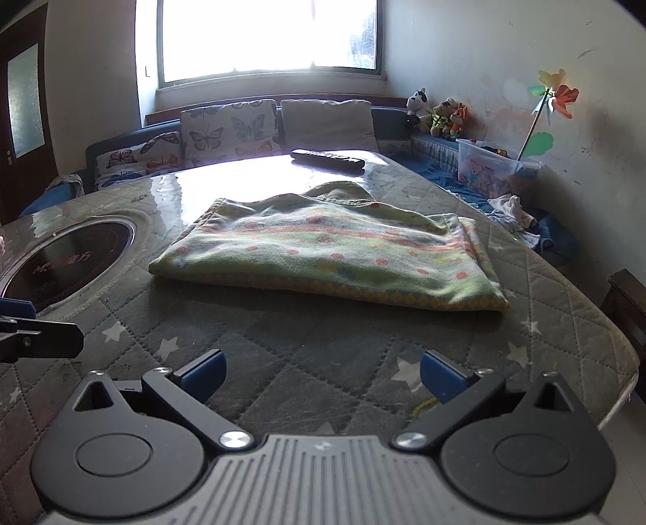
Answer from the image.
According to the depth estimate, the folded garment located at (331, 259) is 24 cm from the camera.
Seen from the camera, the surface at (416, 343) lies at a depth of 20 cm.
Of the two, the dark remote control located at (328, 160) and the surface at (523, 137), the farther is the surface at (523, 137).
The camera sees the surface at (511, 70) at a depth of 112 cm.
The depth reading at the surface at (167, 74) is 195 cm.
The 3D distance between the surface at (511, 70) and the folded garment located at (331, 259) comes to 179 cm.
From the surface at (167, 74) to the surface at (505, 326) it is 301 cm.
